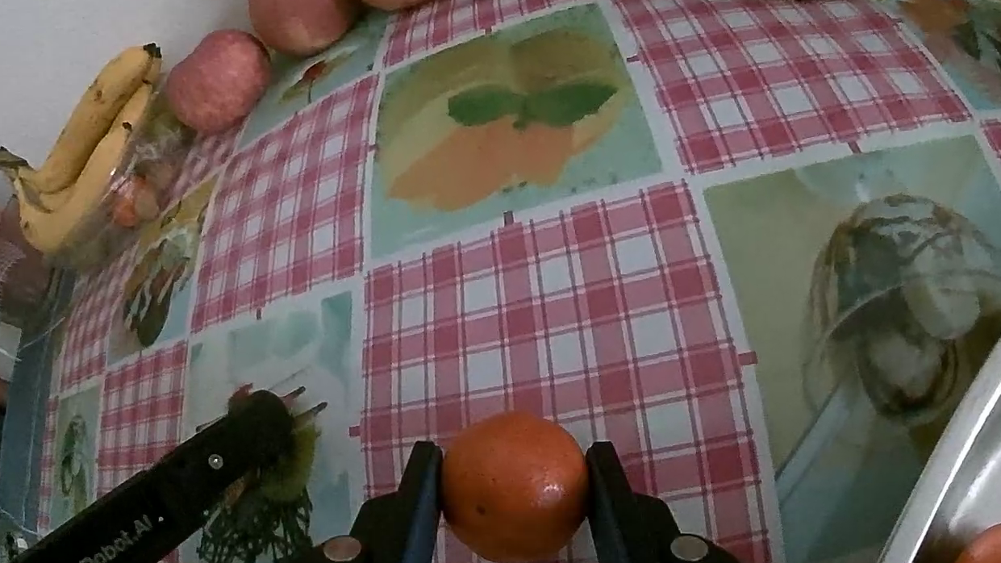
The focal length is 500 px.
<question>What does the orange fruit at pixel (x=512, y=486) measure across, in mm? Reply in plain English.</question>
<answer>Looks like 33 mm.</answer>
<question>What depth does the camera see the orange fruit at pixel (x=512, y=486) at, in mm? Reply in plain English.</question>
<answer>101 mm, roughly.</answer>
